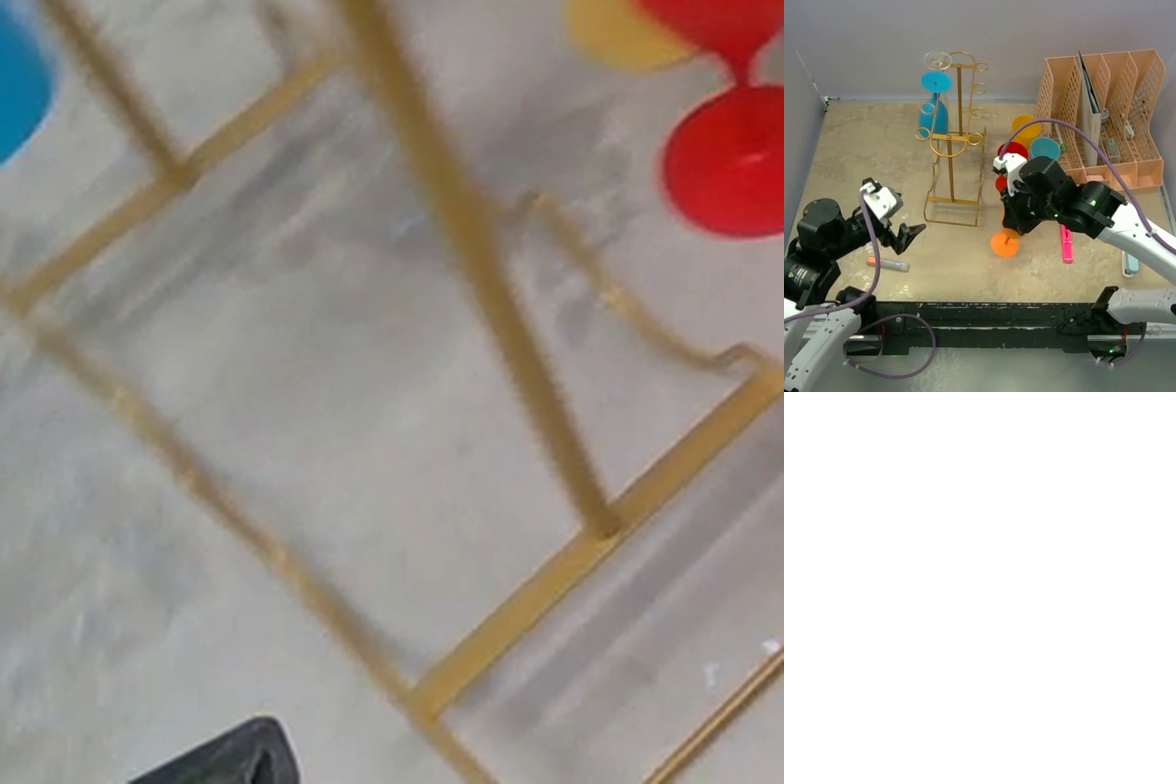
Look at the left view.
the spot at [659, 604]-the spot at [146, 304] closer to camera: spot at [659, 604]
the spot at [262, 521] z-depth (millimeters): 513
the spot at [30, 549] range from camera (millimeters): 542
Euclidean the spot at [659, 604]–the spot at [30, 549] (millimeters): 233
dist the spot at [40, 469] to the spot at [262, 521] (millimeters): 96
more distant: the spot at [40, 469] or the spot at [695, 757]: spot at [40, 469]
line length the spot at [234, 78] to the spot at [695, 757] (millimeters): 374
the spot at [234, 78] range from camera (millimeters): 648
